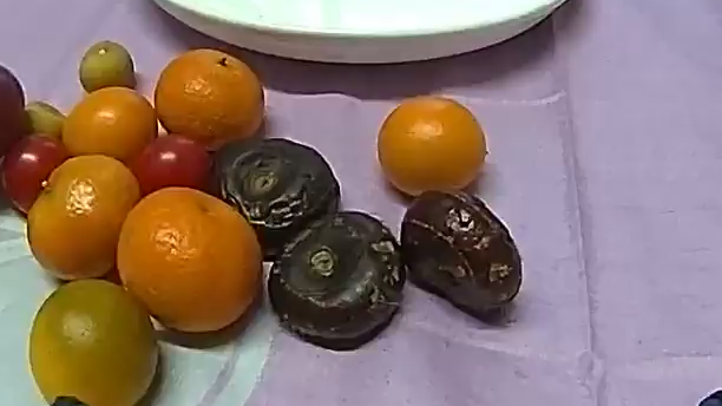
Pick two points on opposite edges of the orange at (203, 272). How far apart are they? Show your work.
Physical span ~ 4.6 cm
Edges: (136, 205), (244, 313)
Span in pixels = sqrt((244 - 136)**2 + (313 - 205)**2) = 153 px
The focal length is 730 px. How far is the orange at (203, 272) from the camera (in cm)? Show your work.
Depth = focal length * physical span / span in pixels = 730 * 4.6 / 153 = 21.9 cm
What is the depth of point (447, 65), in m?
0.341
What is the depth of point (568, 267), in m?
0.253
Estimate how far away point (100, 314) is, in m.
0.188
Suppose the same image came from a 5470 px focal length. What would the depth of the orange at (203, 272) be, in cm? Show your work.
Depth = focal length * physical span / span in pixels = 5470 * 4.6 / 153 = 164.5 cm
